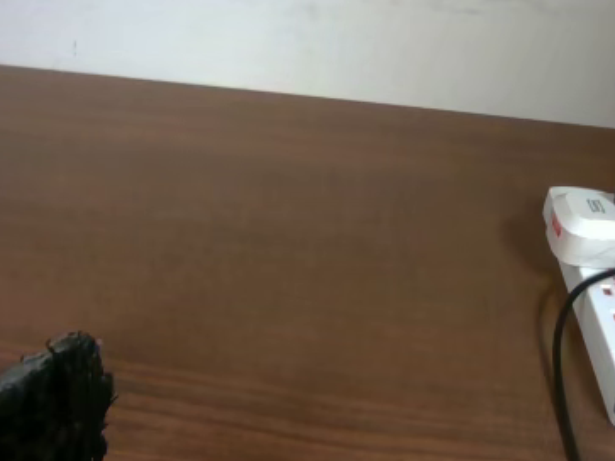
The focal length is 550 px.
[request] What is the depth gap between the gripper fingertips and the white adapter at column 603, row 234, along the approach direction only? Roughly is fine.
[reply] 23 cm
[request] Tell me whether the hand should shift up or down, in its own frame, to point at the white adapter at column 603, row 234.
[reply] down
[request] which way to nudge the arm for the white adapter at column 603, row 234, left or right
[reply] right
